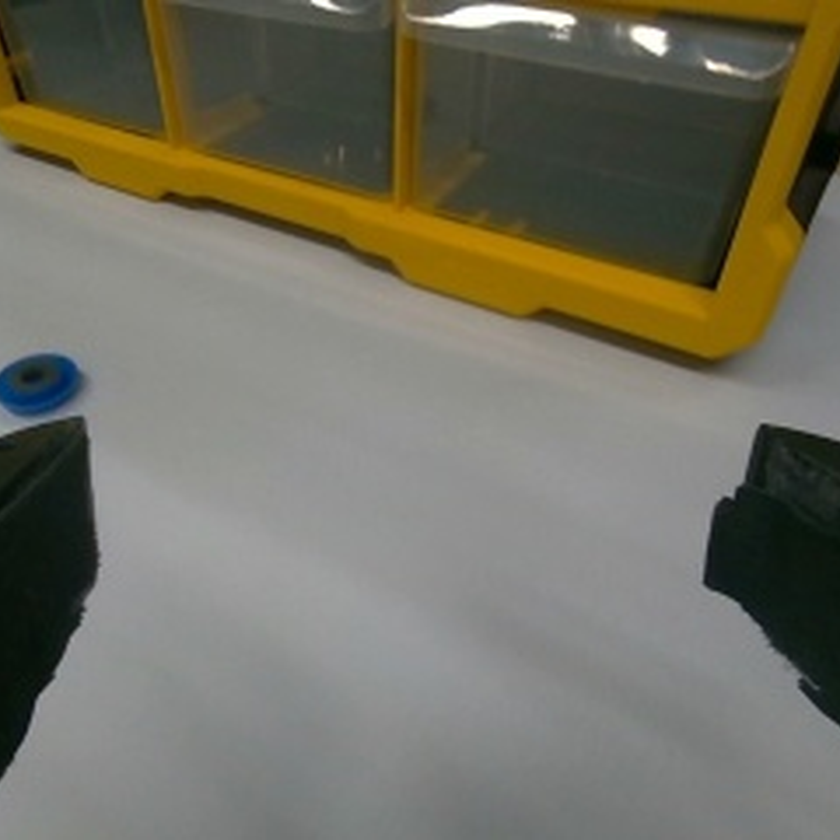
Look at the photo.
the small blue disc located at (x=33, y=383)–the organizer located at (x=568, y=152) distance: 199 mm
